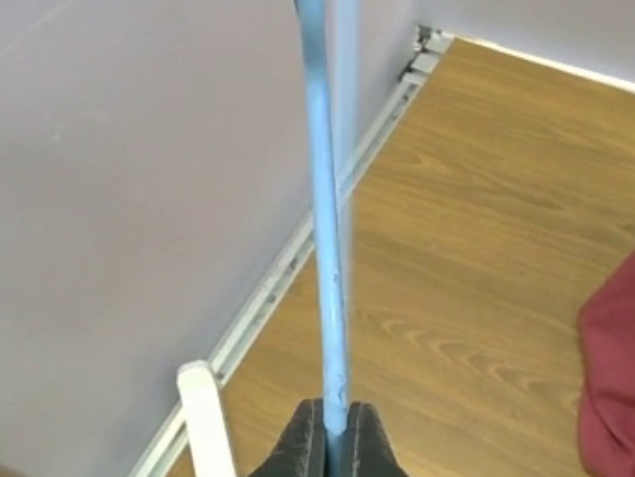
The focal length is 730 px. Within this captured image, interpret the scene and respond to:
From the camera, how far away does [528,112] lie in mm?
697

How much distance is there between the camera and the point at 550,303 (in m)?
0.59

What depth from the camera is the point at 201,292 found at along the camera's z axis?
0.60 metres

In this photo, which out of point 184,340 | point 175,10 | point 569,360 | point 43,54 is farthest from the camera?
point 184,340

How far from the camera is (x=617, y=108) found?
2.239 ft

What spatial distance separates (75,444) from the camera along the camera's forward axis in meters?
0.53

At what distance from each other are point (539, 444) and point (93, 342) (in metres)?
0.33

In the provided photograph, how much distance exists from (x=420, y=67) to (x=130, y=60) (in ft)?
1.25

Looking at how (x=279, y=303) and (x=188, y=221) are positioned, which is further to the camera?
(x=279, y=303)

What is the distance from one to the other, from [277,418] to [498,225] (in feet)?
0.83

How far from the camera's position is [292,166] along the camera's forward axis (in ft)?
2.17

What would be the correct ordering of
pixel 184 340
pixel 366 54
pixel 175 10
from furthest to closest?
pixel 366 54
pixel 184 340
pixel 175 10

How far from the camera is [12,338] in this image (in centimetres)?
44.8

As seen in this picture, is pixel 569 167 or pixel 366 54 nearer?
pixel 569 167

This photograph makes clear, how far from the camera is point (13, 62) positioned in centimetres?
39.1

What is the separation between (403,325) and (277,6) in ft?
0.87

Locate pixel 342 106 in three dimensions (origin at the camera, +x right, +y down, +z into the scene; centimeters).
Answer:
(2.5, -12.3, 71.1)

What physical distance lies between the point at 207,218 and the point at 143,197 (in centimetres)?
7.7

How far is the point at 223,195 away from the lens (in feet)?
1.93

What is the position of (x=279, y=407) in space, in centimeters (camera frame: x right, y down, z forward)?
(-3.1, 13.6, 58.0)

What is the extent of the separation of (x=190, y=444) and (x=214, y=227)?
0.560ft

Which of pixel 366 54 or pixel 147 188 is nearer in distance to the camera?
pixel 147 188

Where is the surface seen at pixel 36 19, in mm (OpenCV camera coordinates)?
(-142, -110, 394)
